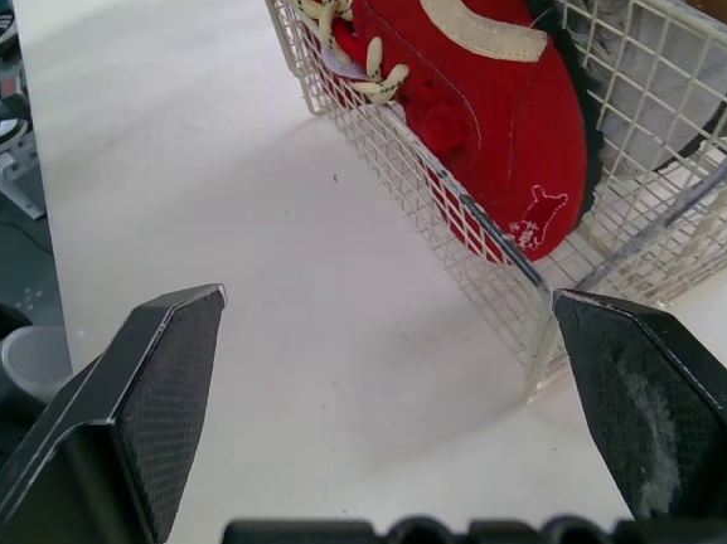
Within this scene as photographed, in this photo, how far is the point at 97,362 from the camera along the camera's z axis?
66 millimetres

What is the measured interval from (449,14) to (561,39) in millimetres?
38

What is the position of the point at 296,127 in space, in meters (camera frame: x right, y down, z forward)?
(-0.047, -0.100, 0.340)

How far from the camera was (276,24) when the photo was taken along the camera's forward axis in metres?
0.295

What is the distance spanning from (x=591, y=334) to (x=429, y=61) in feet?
0.366

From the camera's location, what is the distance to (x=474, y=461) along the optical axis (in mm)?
209

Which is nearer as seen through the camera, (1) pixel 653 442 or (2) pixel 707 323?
(1) pixel 653 442

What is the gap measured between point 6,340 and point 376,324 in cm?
35.0

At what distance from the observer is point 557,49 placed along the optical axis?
15.9 centimetres

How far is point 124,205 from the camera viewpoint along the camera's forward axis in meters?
0.336

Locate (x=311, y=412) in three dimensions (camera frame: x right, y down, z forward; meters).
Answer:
(-0.025, 0.068, 0.236)

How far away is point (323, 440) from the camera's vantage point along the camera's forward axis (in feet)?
0.747

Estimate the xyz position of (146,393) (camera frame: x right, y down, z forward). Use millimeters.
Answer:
(-29, 16, 64)

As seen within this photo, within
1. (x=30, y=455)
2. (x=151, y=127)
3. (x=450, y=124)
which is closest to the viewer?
(x=30, y=455)

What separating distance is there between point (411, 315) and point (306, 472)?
91mm

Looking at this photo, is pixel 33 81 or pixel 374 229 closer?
pixel 374 229

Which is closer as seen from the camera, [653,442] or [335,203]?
[653,442]

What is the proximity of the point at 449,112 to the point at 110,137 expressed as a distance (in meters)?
0.311

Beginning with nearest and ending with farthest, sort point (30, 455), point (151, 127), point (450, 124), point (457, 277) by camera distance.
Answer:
point (30, 455), point (450, 124), point (457, 277), point (151, 127)

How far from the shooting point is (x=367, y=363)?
242 millimetres

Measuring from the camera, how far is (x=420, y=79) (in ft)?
0.551

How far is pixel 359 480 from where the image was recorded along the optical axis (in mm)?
215

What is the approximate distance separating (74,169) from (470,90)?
326mm
